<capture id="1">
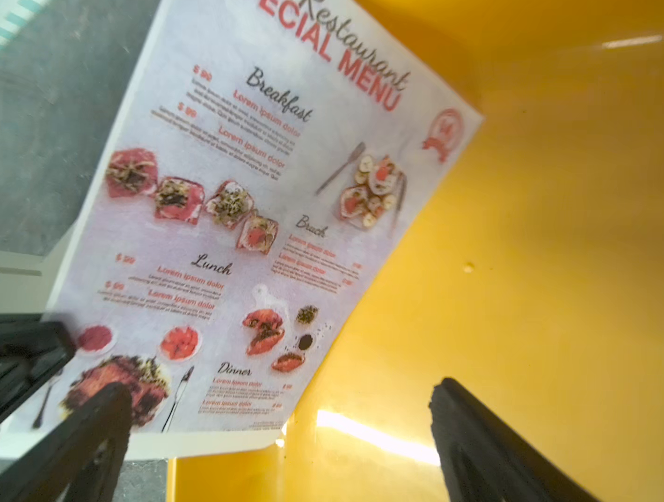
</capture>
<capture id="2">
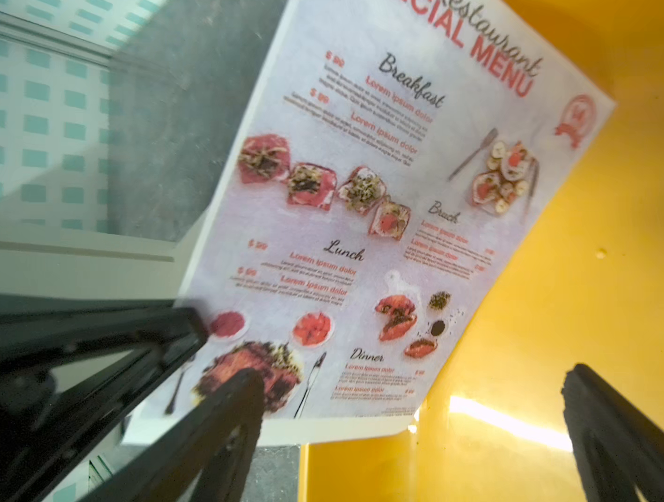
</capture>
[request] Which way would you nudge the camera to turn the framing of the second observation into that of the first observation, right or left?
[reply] Right
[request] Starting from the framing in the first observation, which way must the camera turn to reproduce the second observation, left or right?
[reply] Left
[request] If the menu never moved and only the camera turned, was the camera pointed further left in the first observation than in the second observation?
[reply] No
